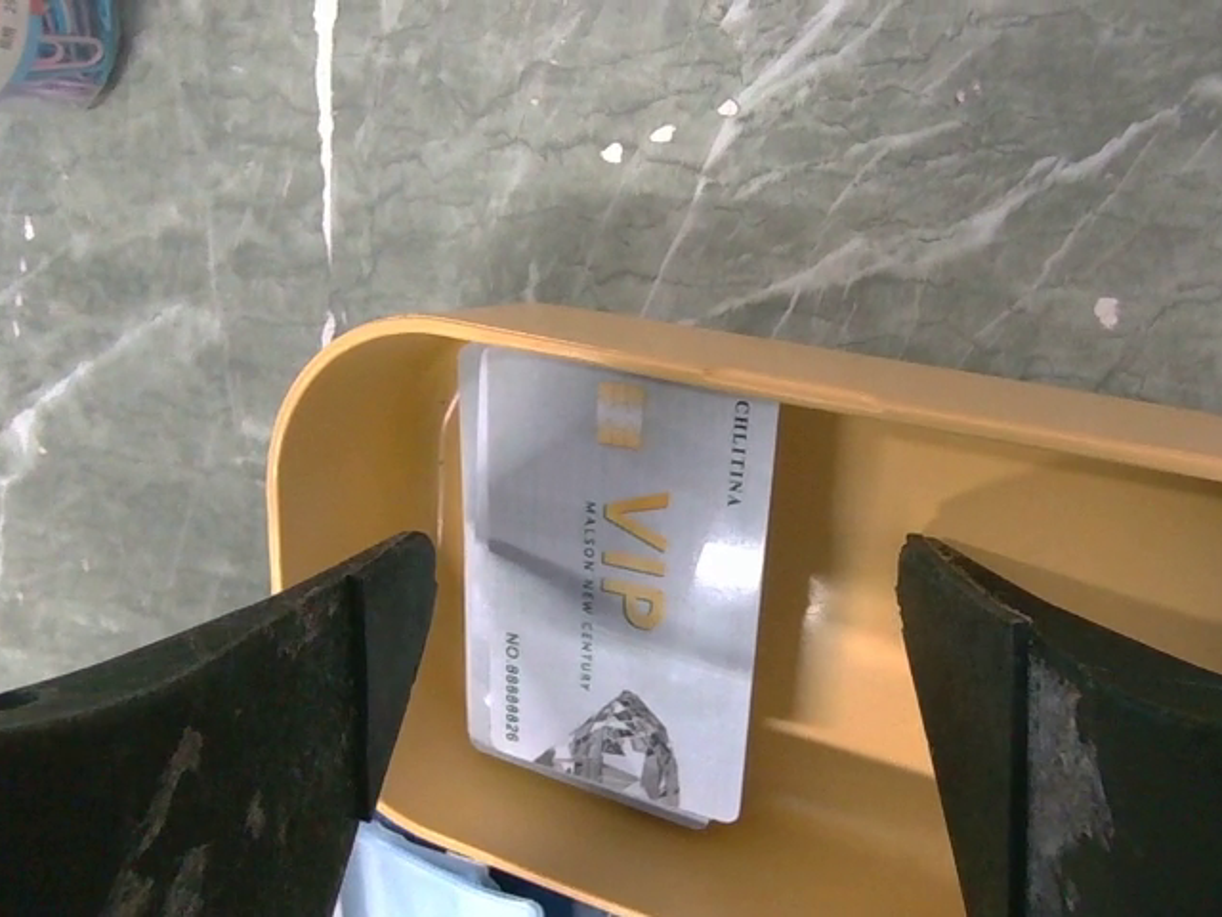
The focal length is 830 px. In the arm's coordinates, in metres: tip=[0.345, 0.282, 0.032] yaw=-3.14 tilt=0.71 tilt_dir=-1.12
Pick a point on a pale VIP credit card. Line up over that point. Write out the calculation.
Pale VIP credit card: pixel (617, 463)
Where the gripper would land: (664, 558)
Error right in the image: about -0.007 m
Error up in the image: about 0.018 m
Image right, in the arm's axes = (cos(yaw), sin(yaw)) = (cos(-3.14), sin(-3.14)) = (-1.000, -0.002)
Image up, in the arm's axes = (-sin(yaw), cos(yaw)) = (0.002, -1.000)
Move = error right * image right + error up * image up = -0.007 * (-1.000, -0.002) + 0.018 * (0.002, -1.000) = (0.007, -0.018) m
New position = tip + move = (0.345, 0.282) + (0.007, -0.018) = (0.352, 0.264) m
Length of the move = sqrt(0.007^2 + (-0.018)^2) = 0.019 m
Already lined up (within 0.02 m)? 0.019 < 0.02, so yes
